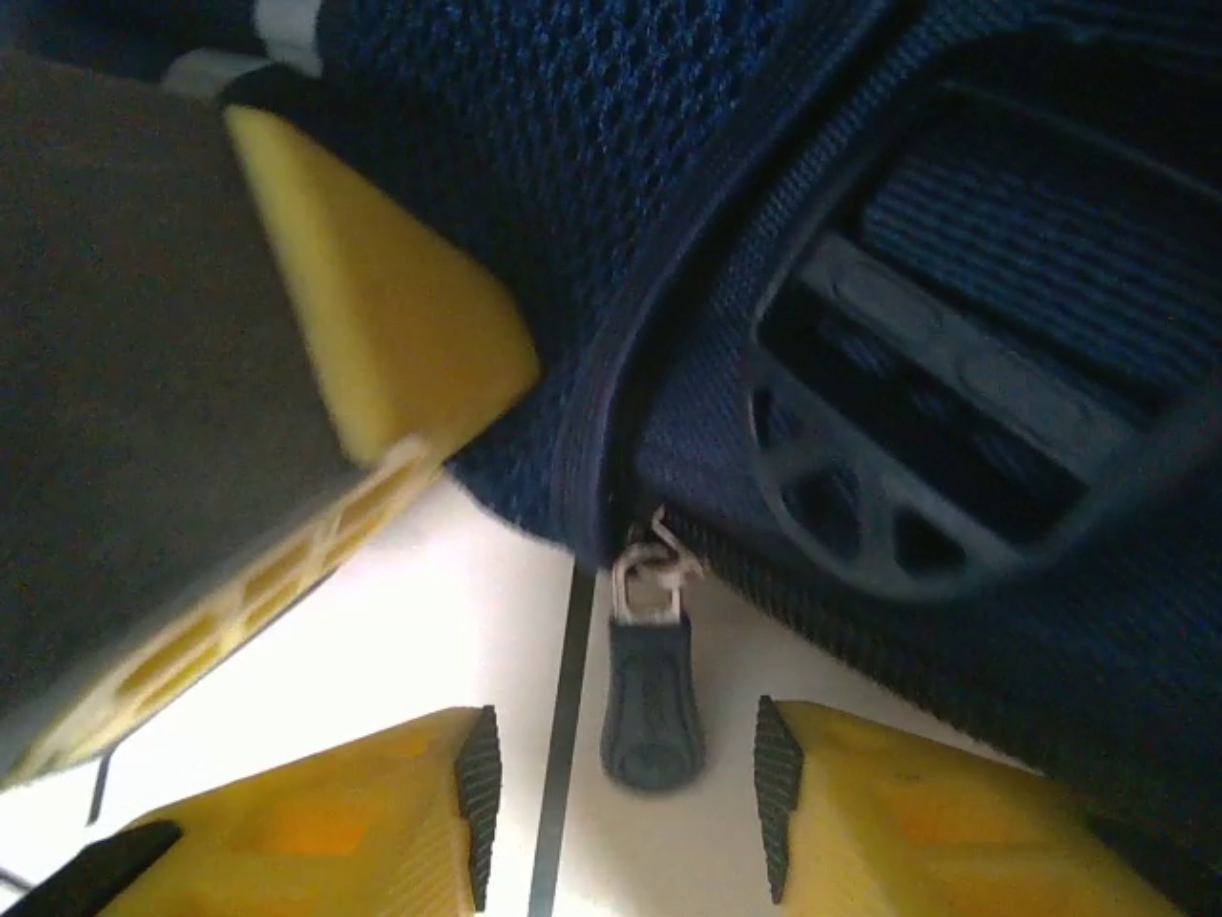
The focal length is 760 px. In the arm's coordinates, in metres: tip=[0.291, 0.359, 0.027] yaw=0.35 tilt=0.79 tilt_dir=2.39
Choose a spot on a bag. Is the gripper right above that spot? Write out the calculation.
Bag: pixel (863, 268)
Going straight down, the gripper lands at: (629, 744)
Offset right in the image: about 0.036 m
Offset up in the image: about 0.040 m
Image right, in the arm's axes = (cos(yaw), sin(yaw)) = (cos(0.35), sin(0.35)) = (0.939, 0.343)
Image up, in the arm's axes = (-sin(yaw), cos(yaw)) = (-0.343, 0.939)
Move = offset right * image right + offset up * image up = 0.036 * (0.939, 0.343) + 0.040 * (-0.343, 0.939) = (0.020, 0.050) m
Goal = tip + move = (0.291, 0.359) + (0.020, 0.050) = (0.311, 0.409) m
Distance to move = sqrt(0.020^2 + 0.050^2) = 0.054 m
Lined up (within 0.02 m)? 0.054 >= 0.02, so no
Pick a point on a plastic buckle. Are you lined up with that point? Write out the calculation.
Plastic buckle: pixel (902, 514)
Going straight down, the gripper lands at: (629, 744)
Offset right in the image: about 0.037 m
Offset up in the image: about 0.022 m
Image right, in the arm's axes = (cos(yaw), sin(yaw)) = (cos(0.35), sin(0.35)) = (0.939, 0.343)
Image up, in the arm's axes = (-sin(yaw), cos(yaw)) = (-0.343, 0.939)
Move = offset right * image right + offset up * image up = 0.037 * (0.939, 0.343) + 0.022 * (-0.343, 0.939) = (0.027, 0.033) m
Goal = tip + move = (0.291, 0.359) + (0.027, 0.033) = (0.318, 0.392) m
Distance to move = sqrt(0.027^2 + 0.033^2) = 0.043 m
Lined up (within 0.02 m)? 0.043 >= 0.02, so no
